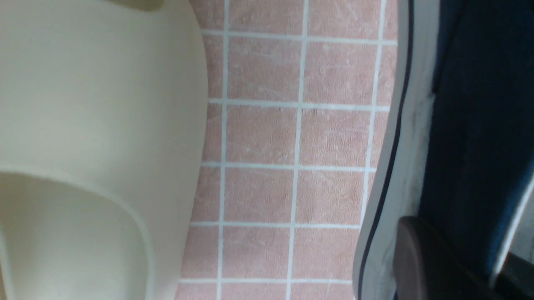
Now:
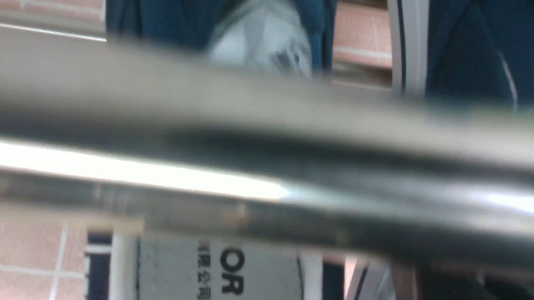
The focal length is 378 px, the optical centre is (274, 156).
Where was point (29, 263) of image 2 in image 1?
out of view
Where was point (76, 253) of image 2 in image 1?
out of view
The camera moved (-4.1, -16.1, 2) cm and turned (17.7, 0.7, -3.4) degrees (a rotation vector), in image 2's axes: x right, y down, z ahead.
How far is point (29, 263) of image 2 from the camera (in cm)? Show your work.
Match in image 1: out of view, so can't triangulate
Depth ≈ 23.0 cm
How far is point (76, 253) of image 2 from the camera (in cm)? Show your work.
Match in image 1: out of view, so can't triangulate
Depth ≈ 23.2 cm
